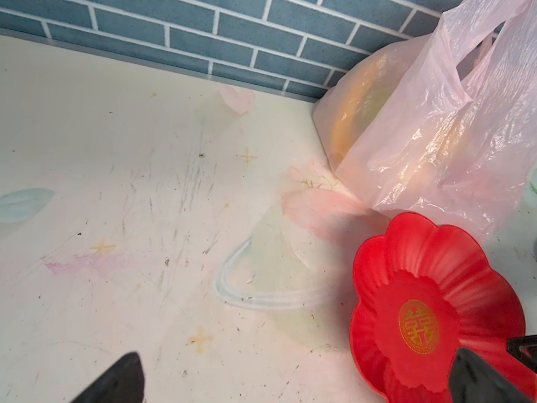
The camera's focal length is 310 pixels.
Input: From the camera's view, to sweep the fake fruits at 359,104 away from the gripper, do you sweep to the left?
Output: No.
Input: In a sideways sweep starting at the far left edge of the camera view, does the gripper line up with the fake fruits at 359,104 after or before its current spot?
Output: After.
